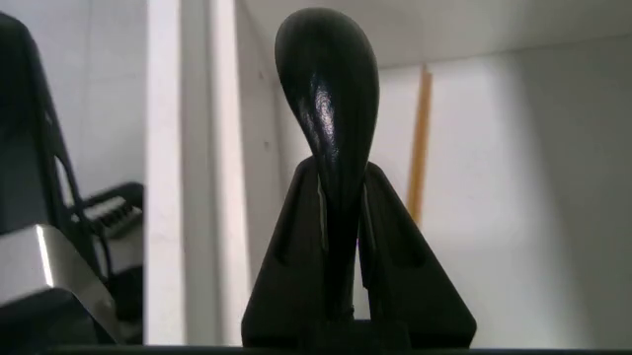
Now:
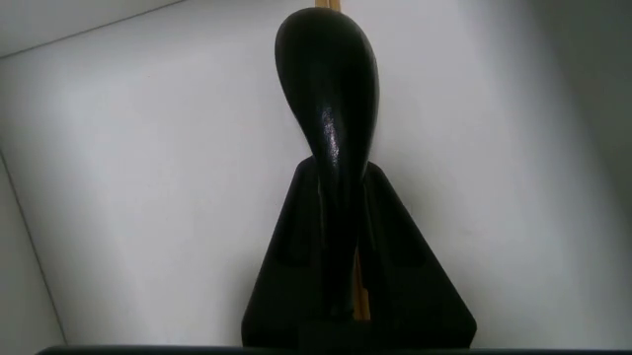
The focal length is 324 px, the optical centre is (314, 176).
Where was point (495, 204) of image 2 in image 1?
[479, 192]
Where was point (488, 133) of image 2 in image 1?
[483, 160]
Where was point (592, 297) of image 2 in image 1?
[518, 247]
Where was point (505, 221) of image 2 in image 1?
[482, 201]
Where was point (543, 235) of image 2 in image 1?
[500, 212]
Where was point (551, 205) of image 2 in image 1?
[507, 200]
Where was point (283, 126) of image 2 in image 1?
[388, 135]
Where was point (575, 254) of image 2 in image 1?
[514, 225]
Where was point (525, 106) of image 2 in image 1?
[505, 152]
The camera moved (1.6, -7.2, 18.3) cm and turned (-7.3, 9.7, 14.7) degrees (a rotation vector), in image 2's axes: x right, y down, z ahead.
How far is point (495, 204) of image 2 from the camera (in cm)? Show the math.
In image 1: (479, 192)
Lens distortion: small
With the camera's turn undone = (479, 192) rotated by (7.3, -9.7, -14.7) degrees = (410, 118)
Shift in y = 118 − 204 = -86 px
Pixels from centre = 118 − 176 = -58 px
Depth = (focal length × move down − pixels from centre × move ahead) ÷ shift = (324 × (-7.2) − (-58) × 18.3) ÷ (-86) = (-2332.8 − (-1061.4)) ÷ (-86) = -1271.4 ÷ (-86) = 14.8 cm
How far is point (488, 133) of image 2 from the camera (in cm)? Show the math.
In image 1: (483, 160)
Lens distortion: small
With the camera's turn undone = (483, 160) rotated by (7.3, -9.7, -14.7) degrees = (408, 87)
Shift in x = 408 − 488 = -80 px
Pixels from centre = 408 − 314 = 94 px
Depth = (focal length × move right − pixels from centre × move ahead) ÷ shift = (324 × 1.6 − 94 × 18.3) ÷ (-80) = (518.4 − 1720.2) ÷ (-80) = -1201.8 ÷ (-80) = 15.0 cm
